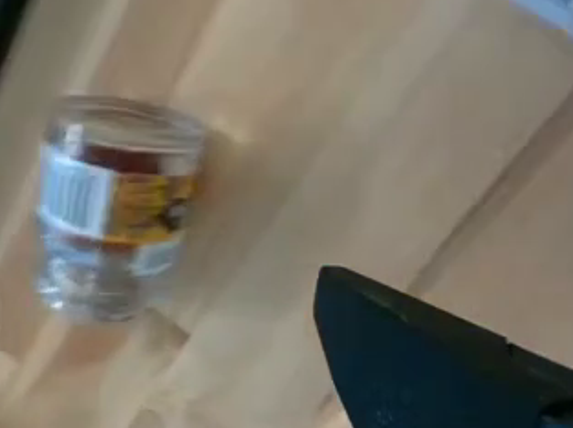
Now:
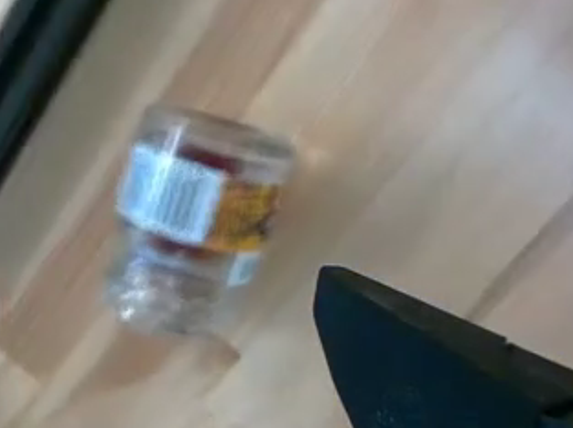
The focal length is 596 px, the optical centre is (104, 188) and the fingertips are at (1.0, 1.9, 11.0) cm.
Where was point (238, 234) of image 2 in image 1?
[138, 227]
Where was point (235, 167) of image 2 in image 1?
[144, 161]
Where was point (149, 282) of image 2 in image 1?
[69, 278]
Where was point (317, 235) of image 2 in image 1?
[251, 216]
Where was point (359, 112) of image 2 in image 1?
[273, 99]
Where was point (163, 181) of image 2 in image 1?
[64, 183]
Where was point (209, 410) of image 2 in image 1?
[166, 388]
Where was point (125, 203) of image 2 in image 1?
[40, 204]
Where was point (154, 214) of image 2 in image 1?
[60, 215]
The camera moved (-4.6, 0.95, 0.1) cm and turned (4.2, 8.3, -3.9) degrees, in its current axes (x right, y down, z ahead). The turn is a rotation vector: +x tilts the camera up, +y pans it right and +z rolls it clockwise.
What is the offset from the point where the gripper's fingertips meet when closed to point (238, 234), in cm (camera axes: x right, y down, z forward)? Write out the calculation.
Same point in image 1: (138, 227)
Lens distortion: small
Corrected for the turn = (138, 227) rotated by (-4.2, -8.3, 3.9) degrees = (47, 271)
Shift in x = 47 − 238 = -191 px
Pixels from centre = 47 − 104 = -57 px
Depth = (focal length × move right − pixels from centre × move ahead) ÷ shift = (596 × (-4.6) − (-57) × 0.1) ÷ (-191) = (-2741.6 − (-5.7)) ÷ (-191) = -2735.9 ÷ (-191) = 14.3 cm
Right of the camera = (x − centre x) × depth ÷ focal length = (238 − 104) × 14.3 ÷ 596 = 3.2 cm
Down from the camera = (y − centre y) × depth ÷ focal length = (234 − 188) × 14.3 ÷ 596 = 1.1 cm
Offset = (right, down, depth) − fingertips = (3.2, 1.1, 14.3) − (1.0, 1.9, 11.0) = (2.2, -0.8, 3.3) cm
Is that point where the fingertips would close? no
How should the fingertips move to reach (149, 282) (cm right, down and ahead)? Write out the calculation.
Same point in image 1: (69, 278)
Lens distortion: small
Corrected for the turn = (69, 278) rotated by (-4.2, -8.3, 3.9) degrees = (-28, 320)
Shift in x = -28 − 149 = -177 px
Pixels from centre = -28 − 104 = -132 px
Depth = (focal length × move right − pixels from centre × move ahead) ÷ shift = (596 × (-4.6) − (-132) × 0.1) ÷ (-177) = (-2741.6 − (-13.2)) ÷ (-177) = -2728.4 ÷ (-177) = 15.4 cm
Right of the camera = (x − centre x) × depth ÷ focal length = (149 − 104) × 15.4 ÷ 596 = 1.2 cm
Down from the camera = (y − centre y) × depth ÷ focal length = (282 − 188) × 15.4 ÷ 596 = 2.4 cm
Offset = (right, down, depth) − fingertips = (1.2, 2.4, 15.4) − (1.0, 1.9, 11.0) = (0.2, 0.5, 4.4) cm
Is that point where the fingertips would close? no
